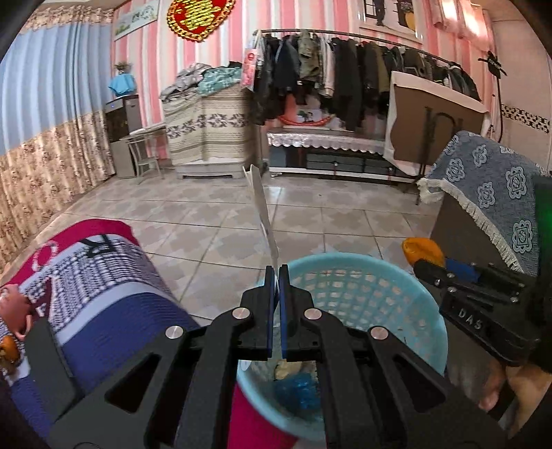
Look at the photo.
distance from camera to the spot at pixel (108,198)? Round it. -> approximately 169 centimeters
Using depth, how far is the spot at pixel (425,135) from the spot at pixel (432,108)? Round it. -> approximately 24 centimeters
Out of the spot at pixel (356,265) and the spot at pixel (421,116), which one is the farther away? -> the spot at pixel (421,116)
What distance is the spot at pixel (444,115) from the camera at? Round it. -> approximately 113 centimeters
